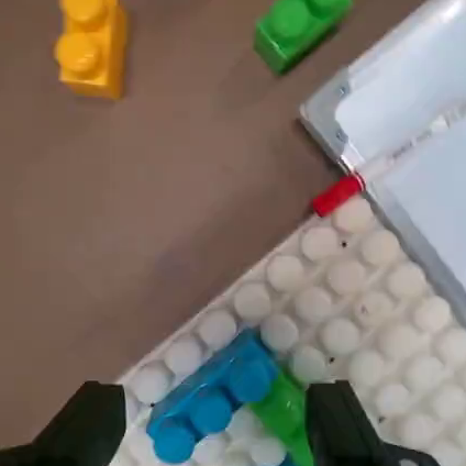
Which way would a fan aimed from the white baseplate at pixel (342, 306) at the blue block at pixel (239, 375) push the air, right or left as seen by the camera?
left
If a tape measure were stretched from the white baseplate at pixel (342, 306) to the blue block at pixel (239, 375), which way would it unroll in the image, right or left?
left
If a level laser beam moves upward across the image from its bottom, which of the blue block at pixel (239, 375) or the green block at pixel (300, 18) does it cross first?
the blue block
